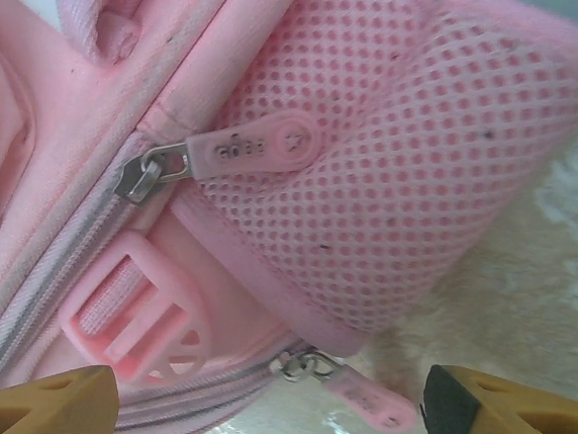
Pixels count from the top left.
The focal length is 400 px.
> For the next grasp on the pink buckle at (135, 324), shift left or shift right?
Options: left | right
left
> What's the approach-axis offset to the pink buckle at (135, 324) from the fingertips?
0.4 inches.
